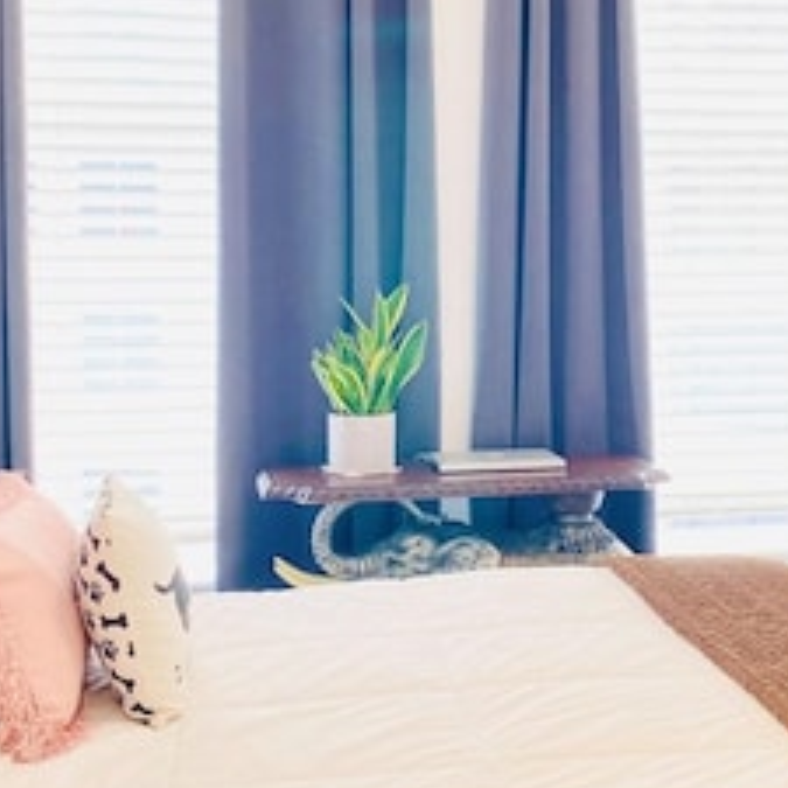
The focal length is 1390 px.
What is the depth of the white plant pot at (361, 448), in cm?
331.1
